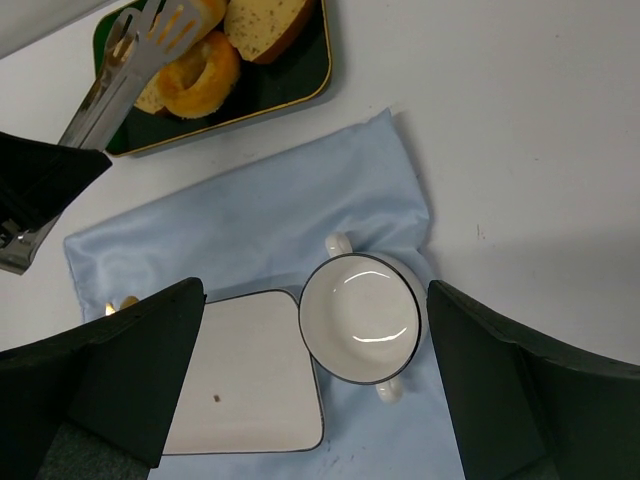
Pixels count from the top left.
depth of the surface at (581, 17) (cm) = 30.6
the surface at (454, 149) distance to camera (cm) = 34.2
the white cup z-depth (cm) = 35.9
